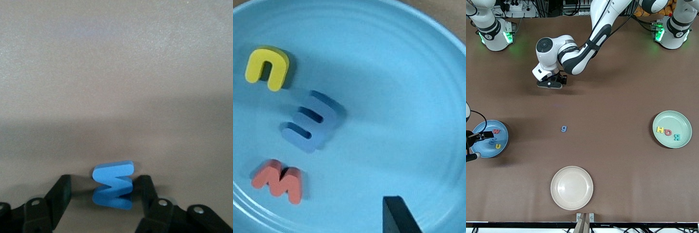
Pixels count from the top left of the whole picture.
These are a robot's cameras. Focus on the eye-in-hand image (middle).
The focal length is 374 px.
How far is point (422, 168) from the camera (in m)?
0.229
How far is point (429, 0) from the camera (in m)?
0.199
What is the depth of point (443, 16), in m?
0.200
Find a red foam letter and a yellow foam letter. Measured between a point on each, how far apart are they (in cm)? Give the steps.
Red foam letter: pixel (278, 179), depth ≈ 24.7 cm
Yellow foam letter: pixel (269, 56), depth ≈ 21.7 cm
Difference across the image ≈ 8.1 cm
Depth difference = 24.7 - 21.7 = 3.0 cm
Total distance = sqrt(difference across the image^2 + depth difference^2) = sqrt(8.1^2 + 3.0^2) = 8.6 cm
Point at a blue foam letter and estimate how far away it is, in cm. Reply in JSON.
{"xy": [315, 121], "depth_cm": 22.5}
